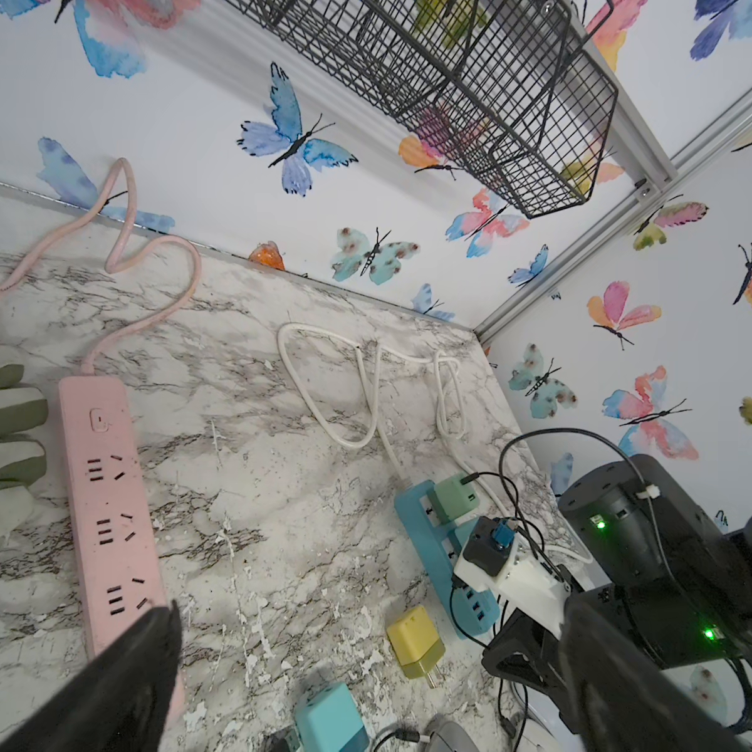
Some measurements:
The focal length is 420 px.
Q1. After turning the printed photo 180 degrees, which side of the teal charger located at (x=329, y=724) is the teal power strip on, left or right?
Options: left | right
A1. left

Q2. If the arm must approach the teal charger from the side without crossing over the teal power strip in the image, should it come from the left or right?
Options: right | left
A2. left

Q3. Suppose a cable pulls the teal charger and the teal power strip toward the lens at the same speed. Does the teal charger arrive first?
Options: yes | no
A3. yes

